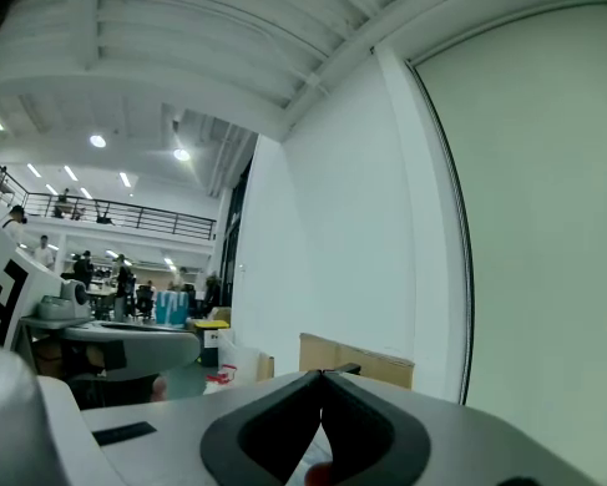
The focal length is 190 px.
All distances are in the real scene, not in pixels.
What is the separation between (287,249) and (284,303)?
360mm

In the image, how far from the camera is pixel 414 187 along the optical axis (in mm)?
545

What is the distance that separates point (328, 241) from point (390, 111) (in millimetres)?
691

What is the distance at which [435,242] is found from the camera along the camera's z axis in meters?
0.445

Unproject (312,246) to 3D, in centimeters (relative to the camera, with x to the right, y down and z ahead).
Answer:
(4.7, 1.6, 102.3)

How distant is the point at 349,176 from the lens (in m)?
0.887

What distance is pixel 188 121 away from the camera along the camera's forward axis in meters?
4.290

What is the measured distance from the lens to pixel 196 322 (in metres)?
2.138

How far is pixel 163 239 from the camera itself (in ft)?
19.083

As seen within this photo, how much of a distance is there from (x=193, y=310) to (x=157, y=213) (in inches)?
159.06

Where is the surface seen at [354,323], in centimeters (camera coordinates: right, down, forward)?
(19.2, 30.3, 64.7)

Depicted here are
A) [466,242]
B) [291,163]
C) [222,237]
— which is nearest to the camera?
[466,242]

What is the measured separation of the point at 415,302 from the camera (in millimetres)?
471

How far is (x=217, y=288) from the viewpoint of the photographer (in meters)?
4.275

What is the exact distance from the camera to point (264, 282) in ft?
4.926

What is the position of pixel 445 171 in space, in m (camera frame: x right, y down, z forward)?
(0.516, -0.287, 0.577)

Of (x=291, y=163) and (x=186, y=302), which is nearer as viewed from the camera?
(x=291, y=163)

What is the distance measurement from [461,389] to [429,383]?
207mm

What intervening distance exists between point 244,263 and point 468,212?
2102 mm

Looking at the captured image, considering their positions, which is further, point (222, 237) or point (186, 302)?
point (222, 237)

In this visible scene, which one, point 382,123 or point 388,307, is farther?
point 382,123

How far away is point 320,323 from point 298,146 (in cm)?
142.3

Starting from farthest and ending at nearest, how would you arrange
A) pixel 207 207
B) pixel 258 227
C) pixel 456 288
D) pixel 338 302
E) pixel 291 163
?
pixel 207 207 → pixel 258 227 → pixel 291 163 → pixel 338 302 → pixel 456 288
